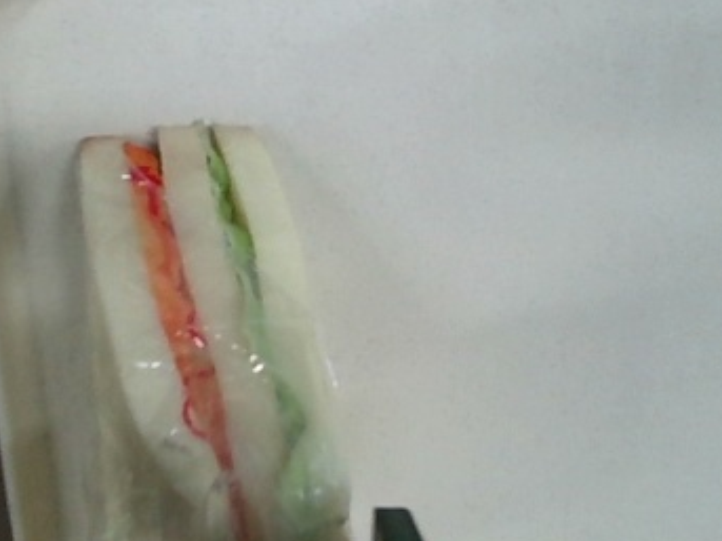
<question>Roughly how far is the sandwich seen at 222,392 from pixel 213,419 in the actual scene? I need it in mm. Answer in JSON.</question>
<answer>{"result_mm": 6}</answer>
